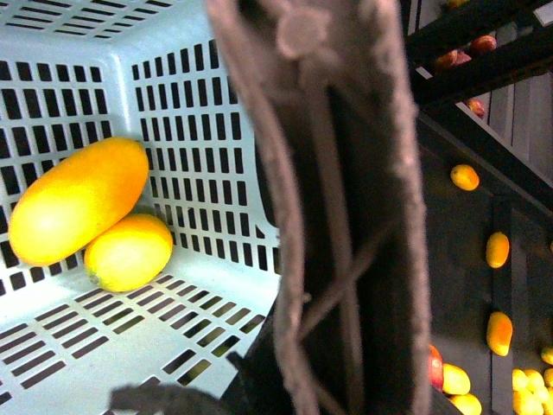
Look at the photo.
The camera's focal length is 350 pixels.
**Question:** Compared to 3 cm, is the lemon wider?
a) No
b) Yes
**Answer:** b

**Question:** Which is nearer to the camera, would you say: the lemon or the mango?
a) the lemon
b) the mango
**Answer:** b

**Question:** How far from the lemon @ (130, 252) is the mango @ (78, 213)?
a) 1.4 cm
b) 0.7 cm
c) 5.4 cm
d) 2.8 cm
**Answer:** c

